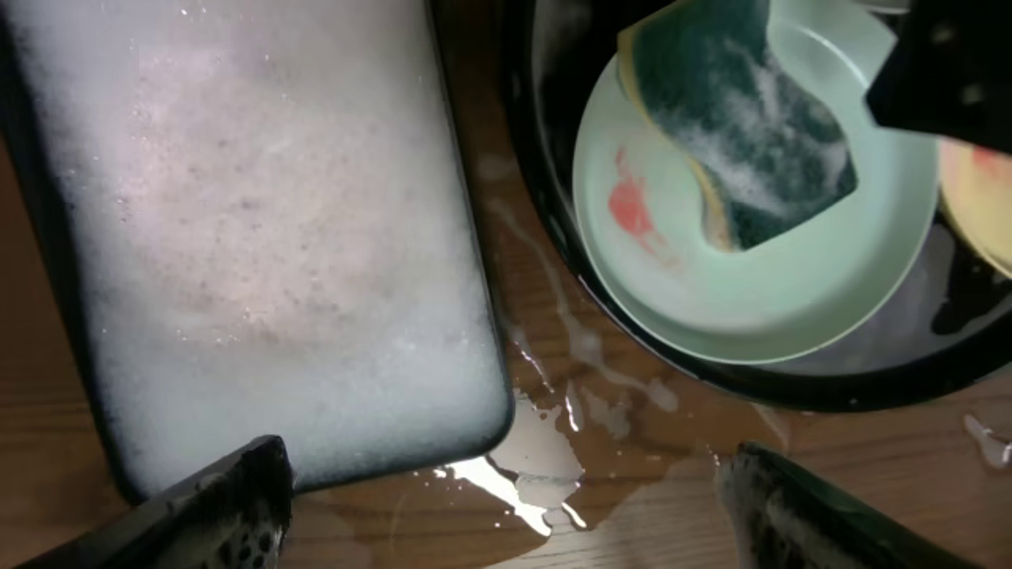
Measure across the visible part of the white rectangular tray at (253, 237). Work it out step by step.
Actual size ≈ 18.4 cm
Edge pixels: (50, 268), (463, 180)
Apparent size = √((463 − 50)² + (268 − 180)²) = 422 px
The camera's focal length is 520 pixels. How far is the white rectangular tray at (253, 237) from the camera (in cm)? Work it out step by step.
Distance = focal length × actual size ÷ apparent size = 520 × 18.4 ÷ 422 = 22.7 cm
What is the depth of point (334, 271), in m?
0.246
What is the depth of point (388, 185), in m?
0.242
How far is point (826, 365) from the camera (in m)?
0.278
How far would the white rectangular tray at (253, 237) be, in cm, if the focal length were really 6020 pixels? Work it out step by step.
Distance = focal length × actual size ÷ apparent size = 6020 × 18.4 ÷ 422 = 262.5 cm
